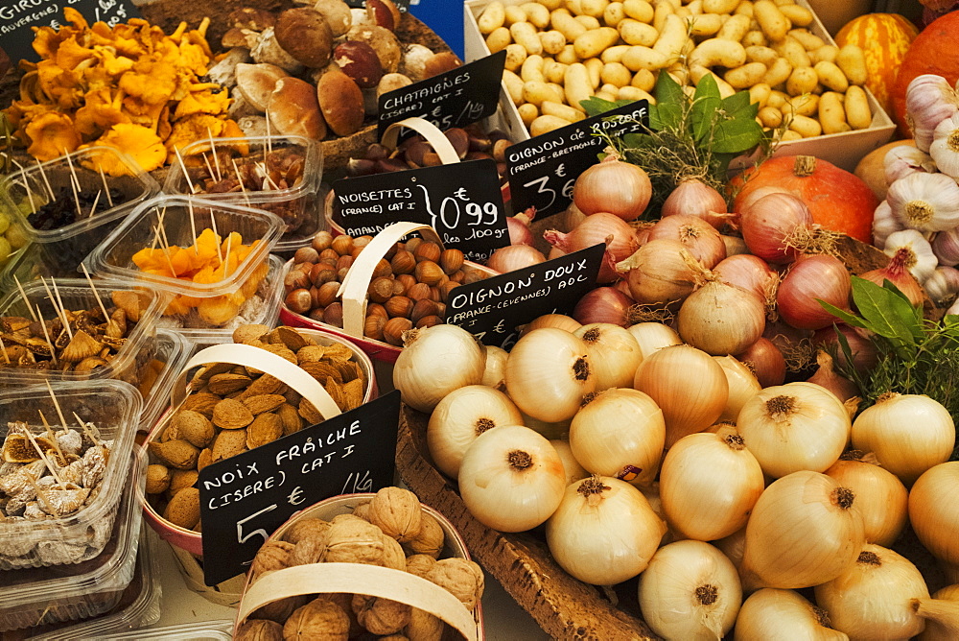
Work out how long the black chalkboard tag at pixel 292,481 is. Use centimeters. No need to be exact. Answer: approx. 15 centimeters
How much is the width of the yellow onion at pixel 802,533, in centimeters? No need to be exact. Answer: approx. 8 centimeters
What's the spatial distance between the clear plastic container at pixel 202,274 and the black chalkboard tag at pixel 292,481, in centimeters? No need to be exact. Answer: approx. 27 centimeters
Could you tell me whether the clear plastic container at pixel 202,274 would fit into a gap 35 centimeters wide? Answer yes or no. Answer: yes
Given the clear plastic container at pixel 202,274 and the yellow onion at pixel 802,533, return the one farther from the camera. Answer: the clear plastic container
